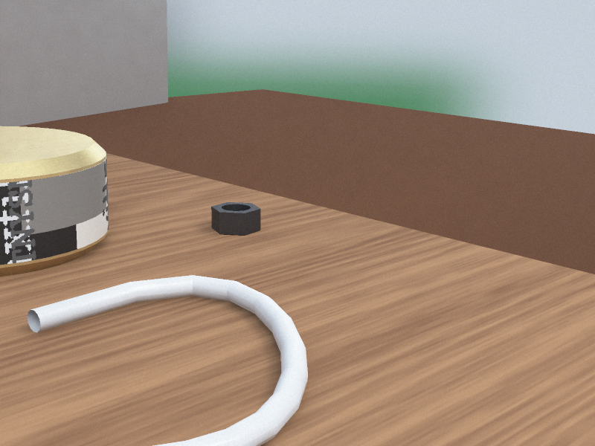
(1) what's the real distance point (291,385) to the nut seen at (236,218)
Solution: 5.5 in.
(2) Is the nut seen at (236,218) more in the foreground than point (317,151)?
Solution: Yes.
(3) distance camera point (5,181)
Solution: 10.4 in.
